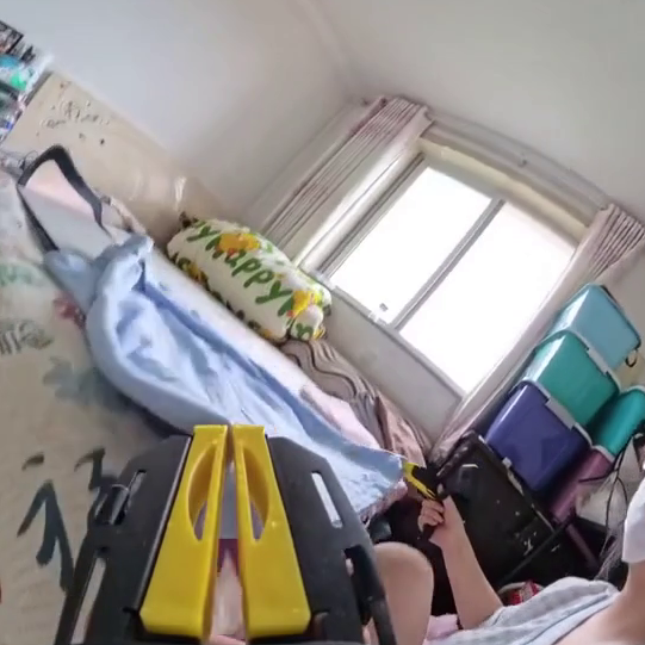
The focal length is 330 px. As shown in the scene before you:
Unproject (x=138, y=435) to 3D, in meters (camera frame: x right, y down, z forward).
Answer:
(-0.144, 0.086, 0.226)

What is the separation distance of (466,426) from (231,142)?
2.468m

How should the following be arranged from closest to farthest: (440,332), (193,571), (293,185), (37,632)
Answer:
(193,571) < (37,632) < (440,332) < (293,185)

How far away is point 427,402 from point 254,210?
204.3cm

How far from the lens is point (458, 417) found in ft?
5.608

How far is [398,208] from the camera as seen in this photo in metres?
2.754

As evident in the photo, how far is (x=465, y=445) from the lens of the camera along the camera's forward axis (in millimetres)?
1278

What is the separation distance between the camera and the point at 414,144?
2769 millimetres

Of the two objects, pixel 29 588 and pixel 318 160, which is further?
pixel 318 160

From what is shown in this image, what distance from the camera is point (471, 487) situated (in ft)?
3.902

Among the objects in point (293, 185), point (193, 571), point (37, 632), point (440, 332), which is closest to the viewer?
point (193, 571)

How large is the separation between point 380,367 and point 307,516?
2078 mm

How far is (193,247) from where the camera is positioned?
1.900 m

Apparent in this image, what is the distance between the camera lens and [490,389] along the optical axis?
171.0 centimetres

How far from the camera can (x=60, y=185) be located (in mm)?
1152

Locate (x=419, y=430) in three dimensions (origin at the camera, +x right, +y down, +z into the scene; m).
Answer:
(0.545, 0.554, 1.755)

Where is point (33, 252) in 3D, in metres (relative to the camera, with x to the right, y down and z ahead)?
(-0.507, -0.169, 0.468)

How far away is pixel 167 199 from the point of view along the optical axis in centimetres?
219.9

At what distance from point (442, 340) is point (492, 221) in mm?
1051

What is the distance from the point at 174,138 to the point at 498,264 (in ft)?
7.687

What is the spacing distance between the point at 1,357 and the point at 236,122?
2671 mm

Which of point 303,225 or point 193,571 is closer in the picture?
point 193,571

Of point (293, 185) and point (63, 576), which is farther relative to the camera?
point (293, 185)
